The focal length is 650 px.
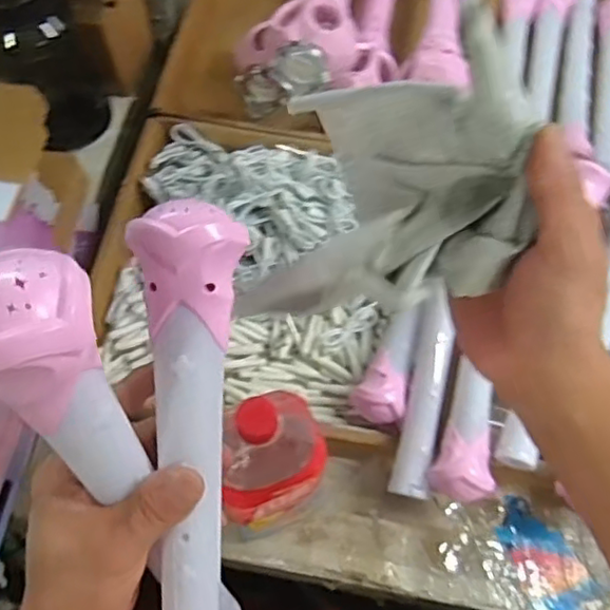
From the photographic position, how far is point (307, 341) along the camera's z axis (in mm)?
679

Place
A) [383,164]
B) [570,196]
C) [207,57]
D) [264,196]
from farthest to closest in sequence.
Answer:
[207,57] → [264,196] → [383,164] → [570,196]

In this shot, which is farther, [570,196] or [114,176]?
[114,176]

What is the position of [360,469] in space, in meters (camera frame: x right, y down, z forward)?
(0.054, 0.160, 0.638)

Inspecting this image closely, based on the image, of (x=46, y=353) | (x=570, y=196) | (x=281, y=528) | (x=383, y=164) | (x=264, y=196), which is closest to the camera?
(x=46, y=353)

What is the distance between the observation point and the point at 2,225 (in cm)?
56.6

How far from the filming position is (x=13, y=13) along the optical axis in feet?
2.135

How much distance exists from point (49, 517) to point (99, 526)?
2.5 centimetres

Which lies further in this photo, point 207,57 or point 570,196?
point 207,57

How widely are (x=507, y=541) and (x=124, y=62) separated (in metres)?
0.692

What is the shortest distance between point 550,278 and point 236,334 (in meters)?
0.453

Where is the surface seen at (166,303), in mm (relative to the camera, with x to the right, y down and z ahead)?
(-60, -1, 285)

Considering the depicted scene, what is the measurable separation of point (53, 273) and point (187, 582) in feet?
0.546

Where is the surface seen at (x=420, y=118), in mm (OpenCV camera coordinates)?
(51, -81, 285)

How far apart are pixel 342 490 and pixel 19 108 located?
483mm

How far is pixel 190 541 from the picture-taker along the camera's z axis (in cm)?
30.8

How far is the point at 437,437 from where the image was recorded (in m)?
0.583

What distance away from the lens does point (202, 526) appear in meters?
0.312

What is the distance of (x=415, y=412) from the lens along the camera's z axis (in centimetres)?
59.4

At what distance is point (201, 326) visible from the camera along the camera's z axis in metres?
0.289

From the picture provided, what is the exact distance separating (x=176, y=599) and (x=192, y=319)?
0.139 metres

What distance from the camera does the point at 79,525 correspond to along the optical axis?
296mm

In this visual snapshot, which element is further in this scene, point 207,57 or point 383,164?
point 207,57
